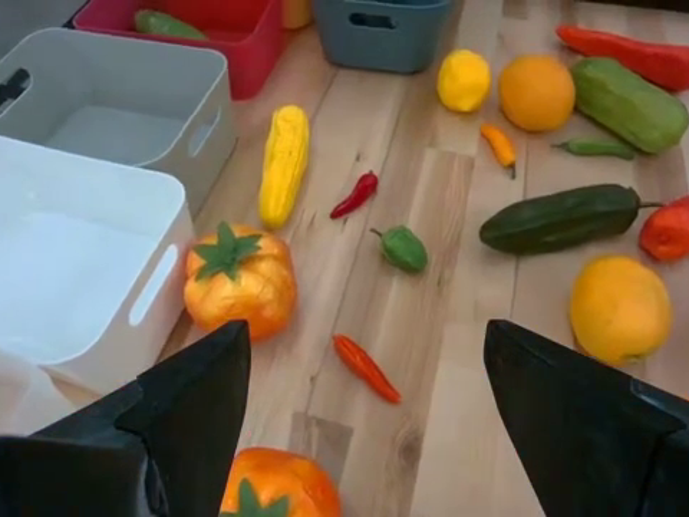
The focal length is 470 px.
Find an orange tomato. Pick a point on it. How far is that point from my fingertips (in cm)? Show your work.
Where the fingertips would meet: pixel (367, 344), depth ~ 11.0 cm
Orange tomato: pixel (244, 287), depth ~ 28.4 cm
Forward = object depth - fingertip depth = 28.4 - 11.0 = 17.4 cm
Right of the fingertips ~ -5.9 cm
Down from the fingertips ~ -0.4 cm
Total distance = sqrt(forward**2 + right**2 + down**2) = sqrt(17.4**2 + (-5.9)**2 + (-0.4)**2) = 18.4 cm
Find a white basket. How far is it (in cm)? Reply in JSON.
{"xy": [38, 273], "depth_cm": 36.4}
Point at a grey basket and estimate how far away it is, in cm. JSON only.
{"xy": [116, 99], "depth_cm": 45.9}
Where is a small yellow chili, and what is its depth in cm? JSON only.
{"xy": [500, 144], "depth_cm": 41.1}
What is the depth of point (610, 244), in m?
0.361
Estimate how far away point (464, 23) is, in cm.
53.5
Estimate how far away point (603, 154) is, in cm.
41.3
